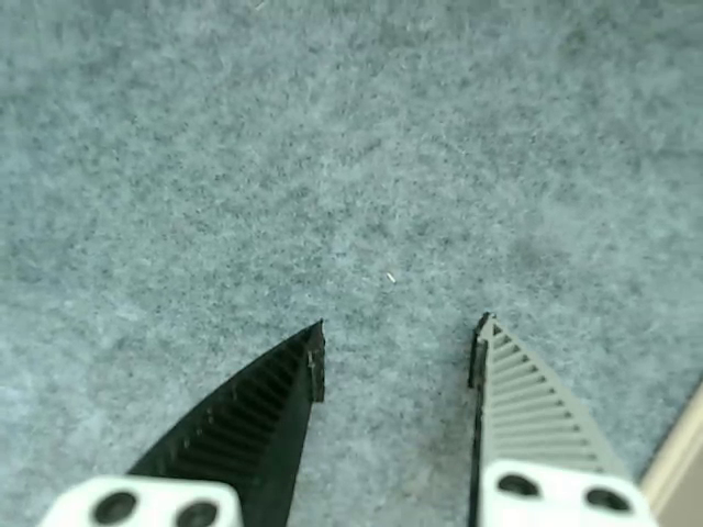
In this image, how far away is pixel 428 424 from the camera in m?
0.132

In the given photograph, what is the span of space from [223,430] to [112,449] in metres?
0.063

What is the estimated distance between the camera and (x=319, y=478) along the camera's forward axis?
0.438ft

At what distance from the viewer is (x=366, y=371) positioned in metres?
0.130

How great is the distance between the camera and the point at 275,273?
5.00 inches

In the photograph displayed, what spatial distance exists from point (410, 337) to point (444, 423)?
2.5 centimetres

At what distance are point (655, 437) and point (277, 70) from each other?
0.137 metres

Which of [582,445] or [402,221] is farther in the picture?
[402,221]

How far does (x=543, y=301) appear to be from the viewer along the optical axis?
0.129 metres

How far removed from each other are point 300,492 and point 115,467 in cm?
4.9

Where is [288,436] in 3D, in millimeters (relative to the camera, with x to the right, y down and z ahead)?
(-12, 34, 99)

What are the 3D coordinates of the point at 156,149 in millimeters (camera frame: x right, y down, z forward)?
(-48, -29, 123)

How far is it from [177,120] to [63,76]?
2.9 cm

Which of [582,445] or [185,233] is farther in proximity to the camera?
[185,233]

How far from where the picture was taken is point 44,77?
0.398 feet

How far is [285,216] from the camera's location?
12.5cm

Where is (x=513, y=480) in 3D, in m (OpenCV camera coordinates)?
(0.025, 0.033, 0.076)

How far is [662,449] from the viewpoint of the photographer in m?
0.133

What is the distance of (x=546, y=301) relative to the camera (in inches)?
5.07

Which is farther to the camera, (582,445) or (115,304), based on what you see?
(115,304)
